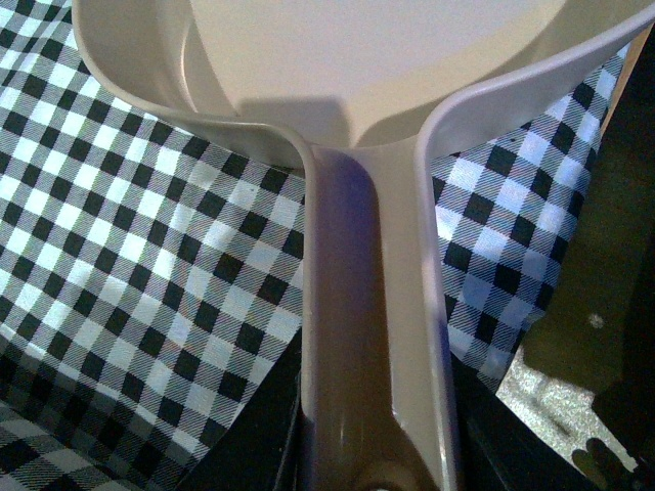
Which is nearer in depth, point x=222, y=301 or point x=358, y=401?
point x=358, y=401
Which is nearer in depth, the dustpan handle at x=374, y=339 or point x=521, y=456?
point x=521, y=456
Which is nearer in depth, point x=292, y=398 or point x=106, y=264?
point x=292, y=398
